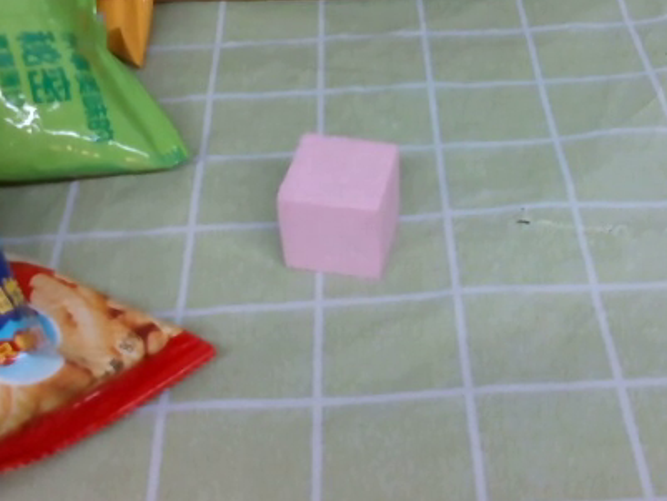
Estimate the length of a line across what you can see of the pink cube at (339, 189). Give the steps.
Real size ≈ 4.9 cm
Opposite edges: (328, 271), (347, 139)
Apparent size = √((347 - 328)² + (271 - 139)²) = 133 px
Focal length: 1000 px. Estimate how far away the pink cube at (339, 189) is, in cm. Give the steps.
Depth = focal length · real size / apparent size = 1000 · 4.9 / 133 = 36.8 cm
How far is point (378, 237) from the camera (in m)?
0.355
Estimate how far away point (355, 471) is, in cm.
31.1
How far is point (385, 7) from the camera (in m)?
0.504
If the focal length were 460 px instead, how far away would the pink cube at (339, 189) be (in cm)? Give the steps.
Depth = focal length · real size / apparent size = 460 · 4.9 / 133 = 16.9 cm
